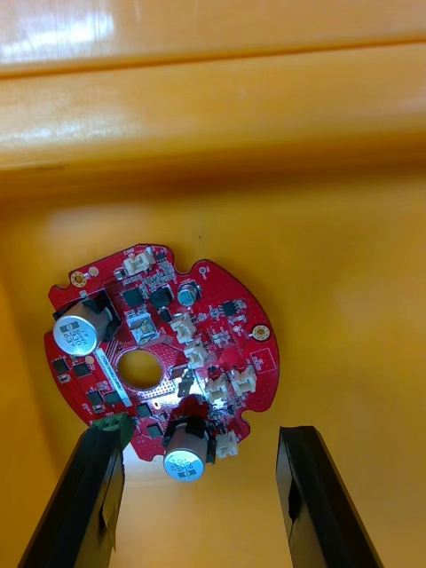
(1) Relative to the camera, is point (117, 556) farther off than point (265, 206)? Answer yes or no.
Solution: Yes.
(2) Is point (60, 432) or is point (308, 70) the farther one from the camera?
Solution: Point (60, 432).
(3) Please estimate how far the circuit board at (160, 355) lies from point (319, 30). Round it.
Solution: ~0.13 metres.
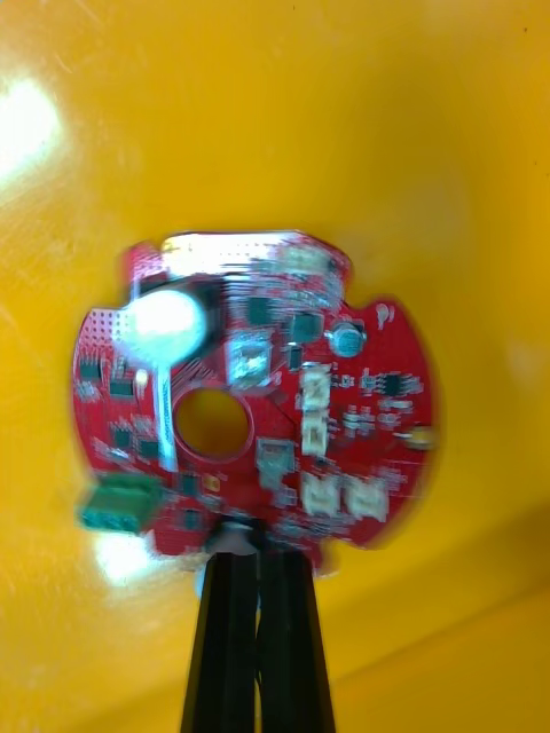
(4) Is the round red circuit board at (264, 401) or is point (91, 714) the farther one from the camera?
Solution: Point (91, 714).
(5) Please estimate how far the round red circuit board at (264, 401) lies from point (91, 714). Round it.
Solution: ~0.15 metres.
